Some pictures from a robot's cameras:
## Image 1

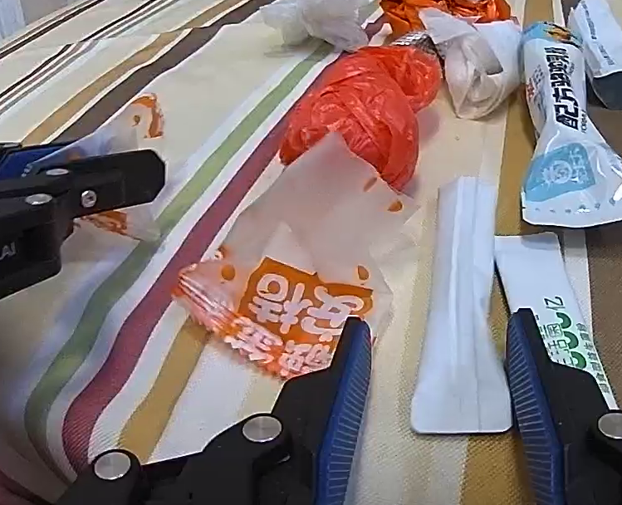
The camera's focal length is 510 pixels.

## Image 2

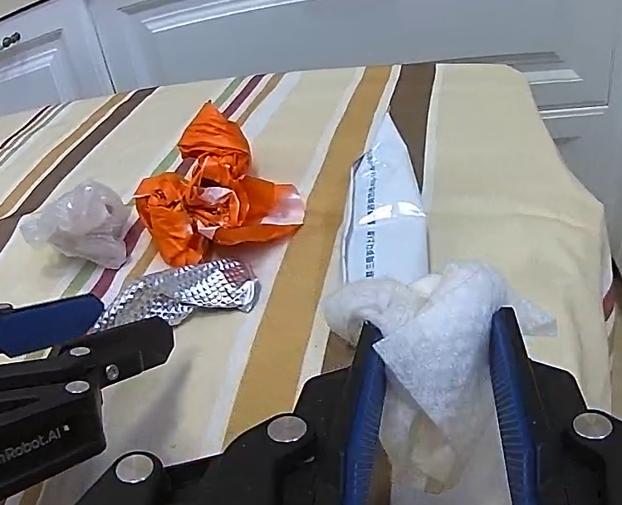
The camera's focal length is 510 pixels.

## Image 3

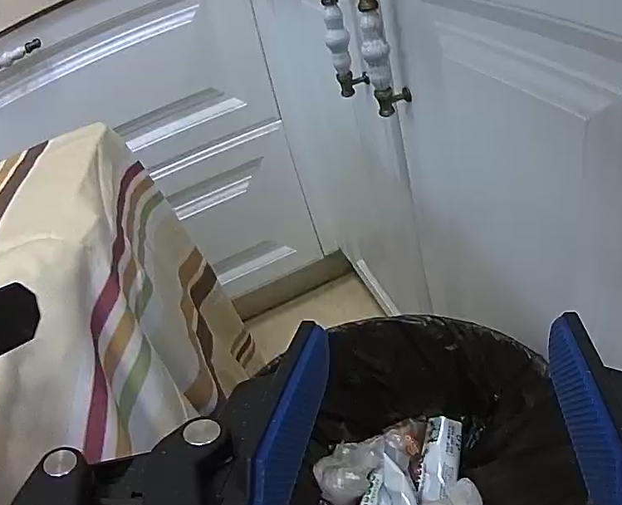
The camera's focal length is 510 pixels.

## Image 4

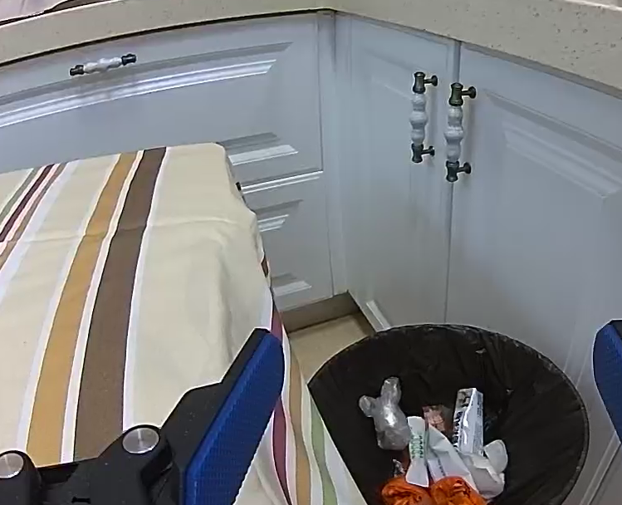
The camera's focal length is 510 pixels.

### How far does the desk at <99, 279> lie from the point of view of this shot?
Estimated at 36 centimeters.

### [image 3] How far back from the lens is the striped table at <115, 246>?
It's about 34 centimeters away.

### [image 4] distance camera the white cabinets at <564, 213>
That's 43 centimeters.

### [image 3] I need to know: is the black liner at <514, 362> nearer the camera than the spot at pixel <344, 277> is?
yes

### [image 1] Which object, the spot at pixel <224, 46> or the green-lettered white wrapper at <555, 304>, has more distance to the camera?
It's the spot at pixel <224, 46>.

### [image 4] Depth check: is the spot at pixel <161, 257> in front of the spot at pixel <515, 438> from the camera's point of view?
yes

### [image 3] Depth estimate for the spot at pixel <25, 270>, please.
The spot at pixel <25, 270> sits about 27 centimeters away.

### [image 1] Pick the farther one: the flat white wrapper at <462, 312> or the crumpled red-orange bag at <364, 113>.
I think the crumpled red-orange bag.

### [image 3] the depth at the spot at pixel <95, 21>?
It's roughly 65 centimeters from the lens.

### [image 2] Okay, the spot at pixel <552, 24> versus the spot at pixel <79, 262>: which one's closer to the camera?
That would be the spot at pixel <79, 262>.

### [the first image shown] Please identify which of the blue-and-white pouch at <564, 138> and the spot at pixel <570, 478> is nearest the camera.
That's the spot at pixel <570, 478>.

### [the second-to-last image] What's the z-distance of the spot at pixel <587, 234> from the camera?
I'd say 25 centimeters.

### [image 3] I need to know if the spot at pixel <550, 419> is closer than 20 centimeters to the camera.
no

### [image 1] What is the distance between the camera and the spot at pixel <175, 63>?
It's 33 centimeters away.

